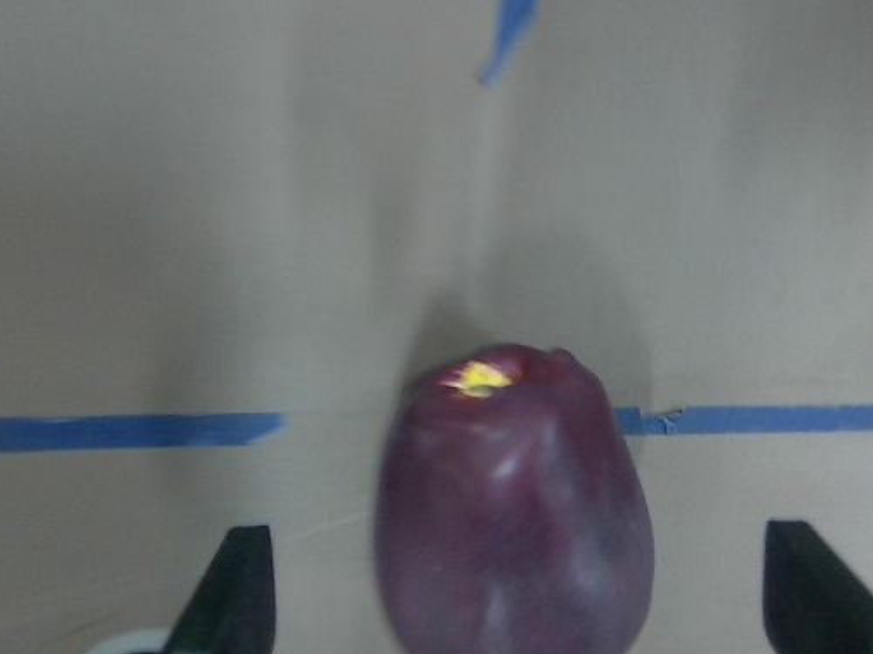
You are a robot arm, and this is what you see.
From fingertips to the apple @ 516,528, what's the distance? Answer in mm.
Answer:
20 mm
